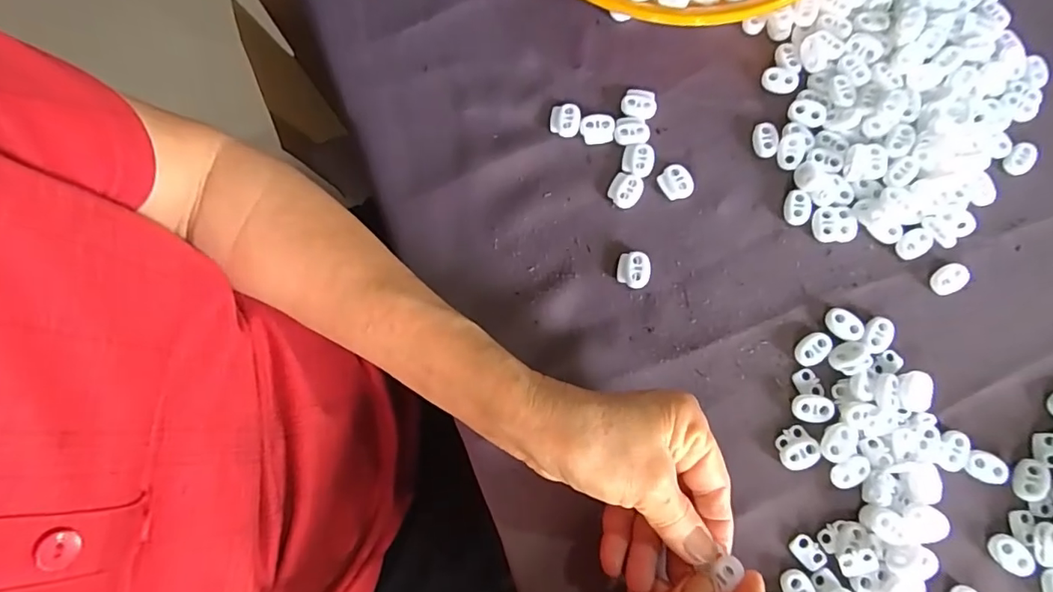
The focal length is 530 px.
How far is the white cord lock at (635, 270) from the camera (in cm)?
31.8
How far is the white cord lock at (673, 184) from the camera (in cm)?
33.0
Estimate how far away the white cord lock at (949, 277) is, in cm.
31.6
